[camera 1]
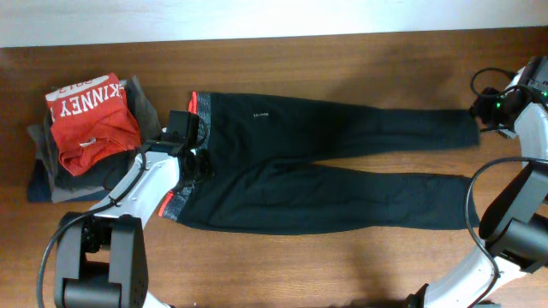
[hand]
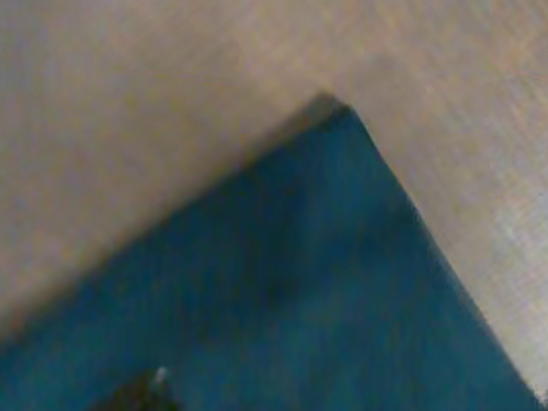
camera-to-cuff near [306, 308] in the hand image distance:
19.1 cm
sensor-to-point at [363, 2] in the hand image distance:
18.5 cm
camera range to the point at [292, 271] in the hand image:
19.2 cm
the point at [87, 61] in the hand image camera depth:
21.0 cm
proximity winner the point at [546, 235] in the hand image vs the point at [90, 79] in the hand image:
The point at [546, 235] in the hand image
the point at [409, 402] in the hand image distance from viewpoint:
18.3 cm
